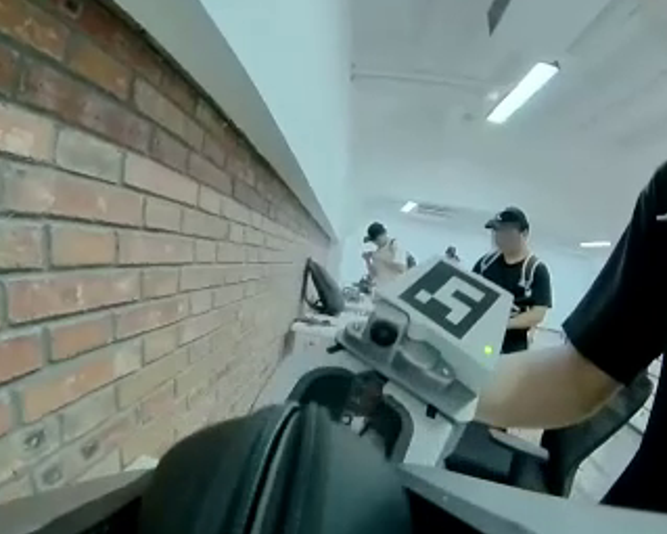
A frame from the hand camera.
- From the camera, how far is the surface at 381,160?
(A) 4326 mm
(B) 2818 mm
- A
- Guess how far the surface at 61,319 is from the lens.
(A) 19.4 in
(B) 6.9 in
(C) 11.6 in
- C
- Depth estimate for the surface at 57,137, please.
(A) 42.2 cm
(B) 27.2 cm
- B
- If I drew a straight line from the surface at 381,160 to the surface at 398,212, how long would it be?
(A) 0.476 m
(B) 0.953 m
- B
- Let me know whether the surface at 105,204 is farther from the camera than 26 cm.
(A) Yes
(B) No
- A
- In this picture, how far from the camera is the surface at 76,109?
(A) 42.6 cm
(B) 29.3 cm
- B
